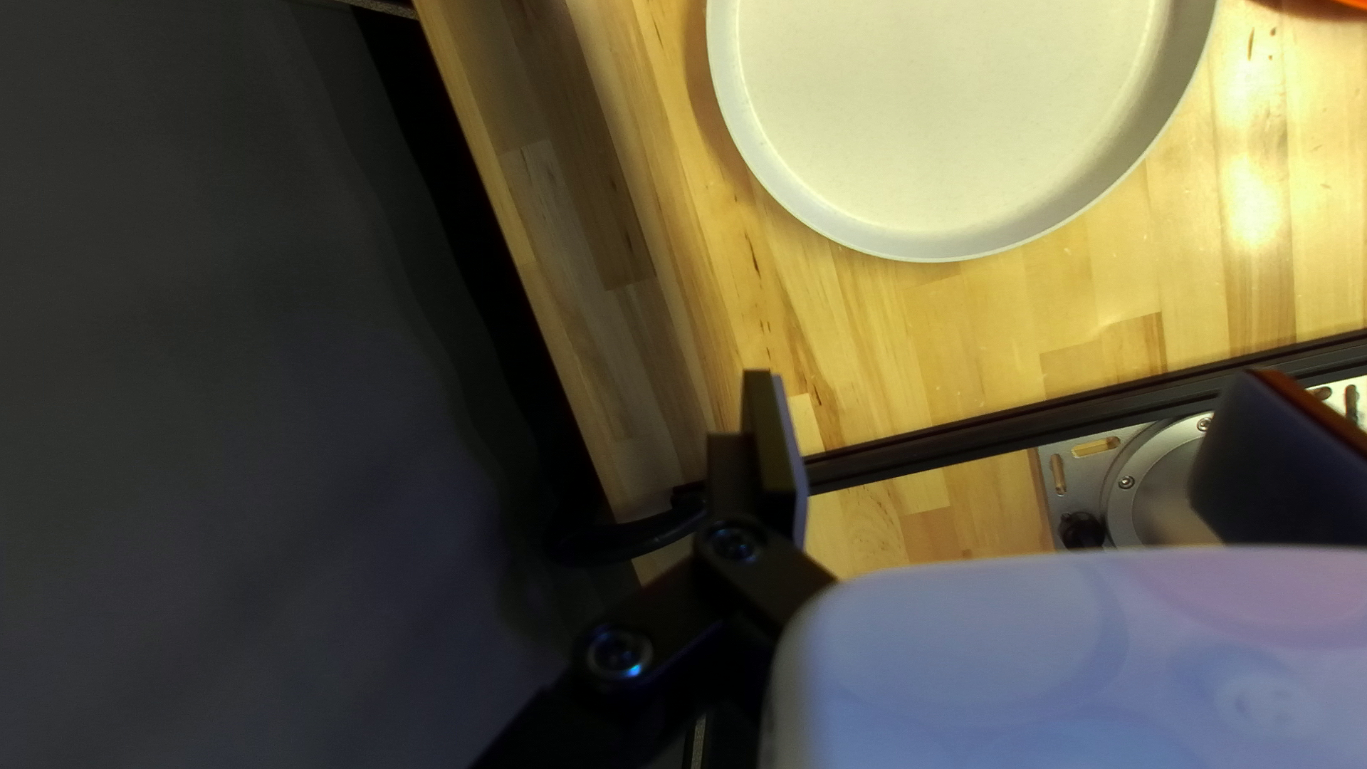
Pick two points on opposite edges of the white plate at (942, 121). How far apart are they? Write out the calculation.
Physical size ≈ 22.9 cm
Edge pixels: (730, 130), (1161, 130)
Apparent size = 1161 − 730 = 431 px
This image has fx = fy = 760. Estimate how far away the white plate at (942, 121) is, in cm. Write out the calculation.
Depth = focal length × physical size / apparent size = 760 × 22.9 / 431 = 40.4 cm
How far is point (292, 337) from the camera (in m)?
0.426
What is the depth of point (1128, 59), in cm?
40.1
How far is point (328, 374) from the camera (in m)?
0.448
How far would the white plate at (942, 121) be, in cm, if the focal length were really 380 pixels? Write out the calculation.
Depth = focal length × physical size / apparent size = 380 × 22.9 / 431 = 20.2 cm
